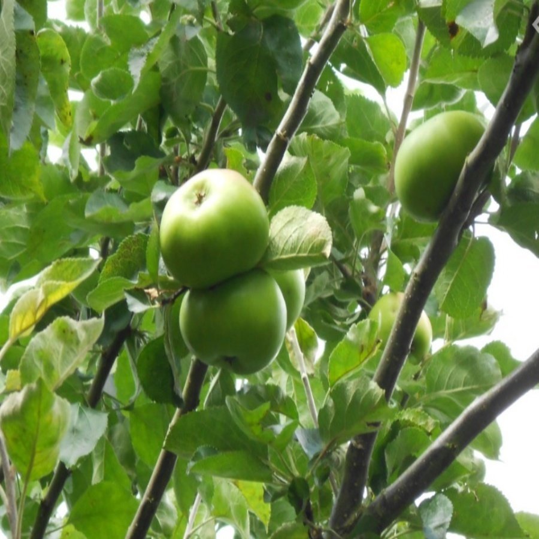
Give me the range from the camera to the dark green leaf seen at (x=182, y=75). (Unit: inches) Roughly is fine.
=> 38 in
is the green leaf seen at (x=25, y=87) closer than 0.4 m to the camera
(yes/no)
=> No
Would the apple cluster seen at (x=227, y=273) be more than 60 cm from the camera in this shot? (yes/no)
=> Yes
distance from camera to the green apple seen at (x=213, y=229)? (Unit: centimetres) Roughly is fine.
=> 77 cm
